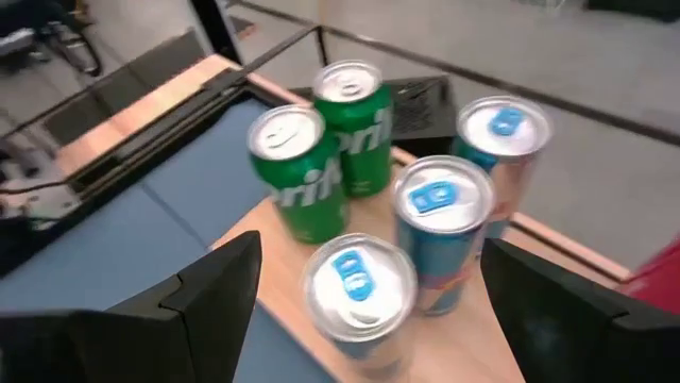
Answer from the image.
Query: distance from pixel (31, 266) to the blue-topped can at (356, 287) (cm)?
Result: 46.7
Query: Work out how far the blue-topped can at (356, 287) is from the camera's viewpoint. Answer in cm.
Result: 15.3
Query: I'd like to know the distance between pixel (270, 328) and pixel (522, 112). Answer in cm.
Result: 27.9
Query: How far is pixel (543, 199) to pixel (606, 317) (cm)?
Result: 139.2
